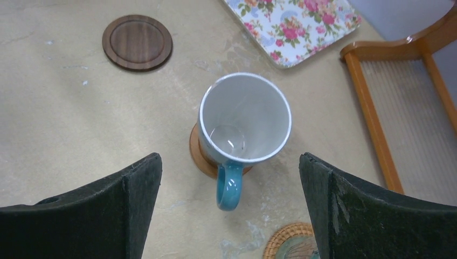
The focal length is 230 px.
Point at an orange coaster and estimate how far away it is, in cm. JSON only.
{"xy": [207, 167], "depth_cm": 28.4}
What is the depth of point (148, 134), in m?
0.286
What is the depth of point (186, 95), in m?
0.313
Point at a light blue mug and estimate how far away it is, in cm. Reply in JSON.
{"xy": [244, 116], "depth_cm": 25.3}
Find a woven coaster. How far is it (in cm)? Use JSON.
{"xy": [291, 244], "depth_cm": 25.8}
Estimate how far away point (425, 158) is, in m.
0.367
